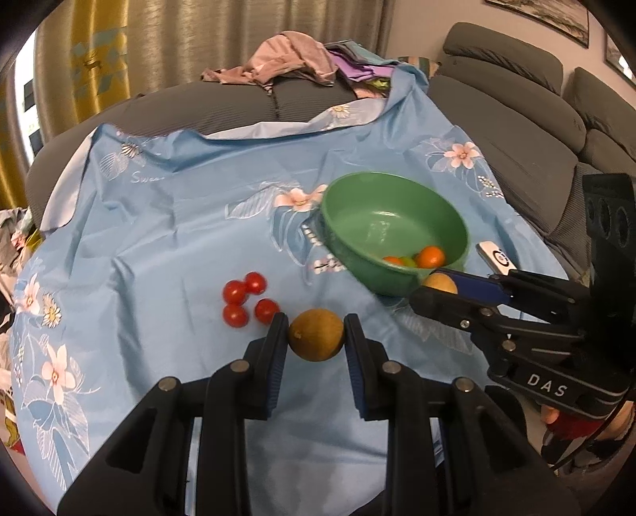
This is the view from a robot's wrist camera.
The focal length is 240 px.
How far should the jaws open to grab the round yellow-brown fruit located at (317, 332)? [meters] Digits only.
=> 0.025
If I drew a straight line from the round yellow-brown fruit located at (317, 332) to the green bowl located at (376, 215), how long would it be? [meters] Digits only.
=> 0.325
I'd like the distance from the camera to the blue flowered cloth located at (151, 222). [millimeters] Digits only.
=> 324
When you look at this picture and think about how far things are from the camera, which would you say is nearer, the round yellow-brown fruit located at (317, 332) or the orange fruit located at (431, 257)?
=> round yellow-brown fruit
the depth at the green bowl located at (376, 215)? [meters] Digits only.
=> 0.396
